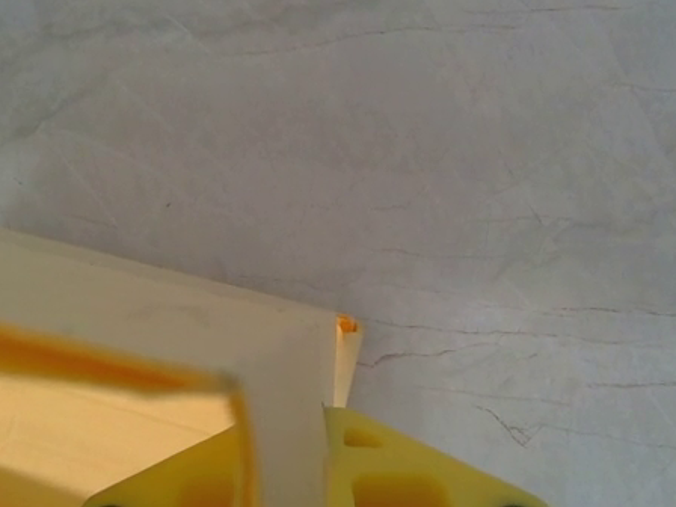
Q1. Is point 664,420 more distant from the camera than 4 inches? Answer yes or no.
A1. Yes

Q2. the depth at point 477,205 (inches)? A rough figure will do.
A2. Roughly 9 inches from the viewpoint.

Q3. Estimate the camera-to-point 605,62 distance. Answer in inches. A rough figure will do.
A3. I'd estimate 9 inches.

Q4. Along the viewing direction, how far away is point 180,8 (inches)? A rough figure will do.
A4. Around 9 inches.

